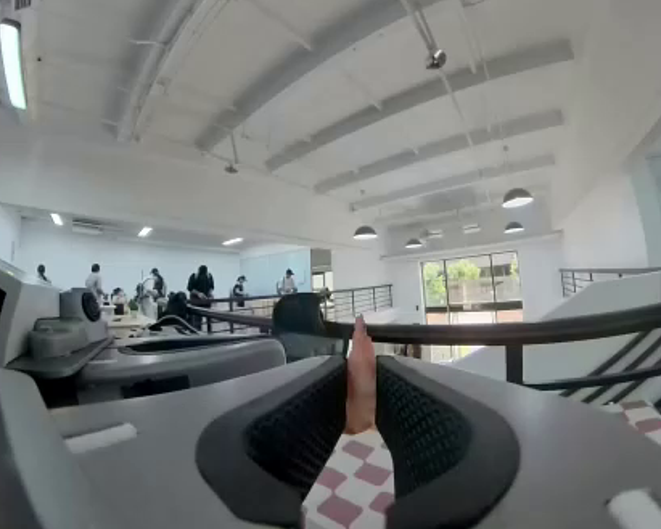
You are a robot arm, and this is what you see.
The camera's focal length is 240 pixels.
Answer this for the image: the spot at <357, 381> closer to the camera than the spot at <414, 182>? yes
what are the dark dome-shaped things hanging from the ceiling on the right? they're pendant lamps.
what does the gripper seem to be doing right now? it seems to be holding or picking up a slim pinkish object between its two jaws.
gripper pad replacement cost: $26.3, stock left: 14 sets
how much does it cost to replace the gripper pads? replacing the gripper pads costs $26.3.
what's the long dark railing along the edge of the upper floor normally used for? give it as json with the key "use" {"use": "keeping people from falling off the edge"}
